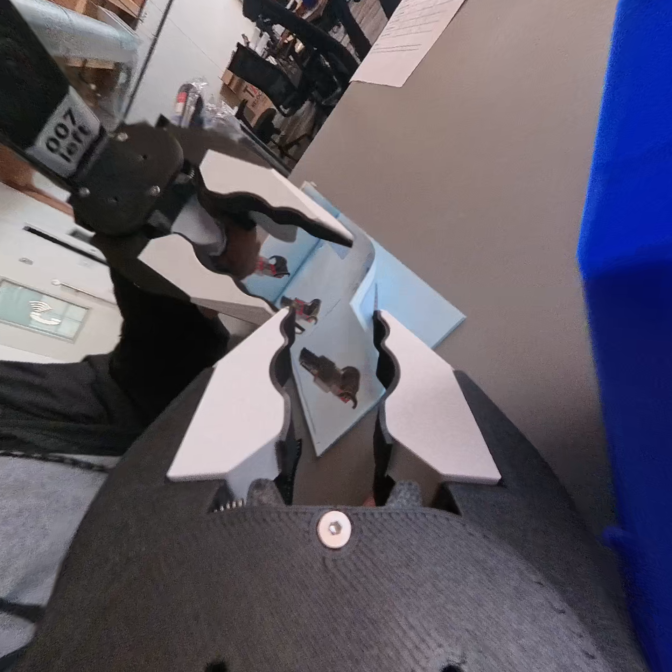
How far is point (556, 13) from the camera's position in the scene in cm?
17.8

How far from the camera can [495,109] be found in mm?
186

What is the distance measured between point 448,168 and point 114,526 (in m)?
0.243

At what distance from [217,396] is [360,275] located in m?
0.167

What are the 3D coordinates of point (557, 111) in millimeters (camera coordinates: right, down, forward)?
(120, -121, 152)

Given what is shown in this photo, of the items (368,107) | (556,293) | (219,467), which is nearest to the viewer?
(219,467)

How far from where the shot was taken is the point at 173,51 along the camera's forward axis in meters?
4.695

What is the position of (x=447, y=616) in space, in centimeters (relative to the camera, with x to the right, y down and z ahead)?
(1.6, 4.1, 4.1)

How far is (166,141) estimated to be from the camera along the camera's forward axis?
167 millimetres

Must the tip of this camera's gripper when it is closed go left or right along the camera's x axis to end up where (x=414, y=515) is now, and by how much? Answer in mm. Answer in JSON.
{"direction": "right", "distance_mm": 16}

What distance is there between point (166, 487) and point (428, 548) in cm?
5.4

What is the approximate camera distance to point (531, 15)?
0.194m

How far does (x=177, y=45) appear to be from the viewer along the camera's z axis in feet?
15.309

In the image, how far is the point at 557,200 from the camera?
0.441 feet

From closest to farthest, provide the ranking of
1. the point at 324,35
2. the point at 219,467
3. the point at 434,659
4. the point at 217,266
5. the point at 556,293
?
the point at 434,659 → the point at 219,467 → the point at 556,293 → the point at 217,266 → the point at 324,35

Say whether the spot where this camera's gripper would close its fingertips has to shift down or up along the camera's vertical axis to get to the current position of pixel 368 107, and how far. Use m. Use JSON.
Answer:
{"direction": "up", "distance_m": 0.264}

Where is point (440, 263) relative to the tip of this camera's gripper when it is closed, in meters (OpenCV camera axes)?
(0.065, -0.029, 0.019)

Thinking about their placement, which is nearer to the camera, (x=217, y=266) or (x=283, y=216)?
(x=283, y=216)

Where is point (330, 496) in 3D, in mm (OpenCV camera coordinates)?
(-3, 96, 168)

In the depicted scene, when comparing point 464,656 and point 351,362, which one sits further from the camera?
point 351,362

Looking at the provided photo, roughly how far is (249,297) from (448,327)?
4.28 inches

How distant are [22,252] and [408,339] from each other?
5.793 meters

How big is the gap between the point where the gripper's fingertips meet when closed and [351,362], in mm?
56

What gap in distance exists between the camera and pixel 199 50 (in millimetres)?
4748

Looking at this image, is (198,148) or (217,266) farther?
(217,266)

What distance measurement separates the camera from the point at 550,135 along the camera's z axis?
150mm

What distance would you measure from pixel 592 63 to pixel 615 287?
169mm
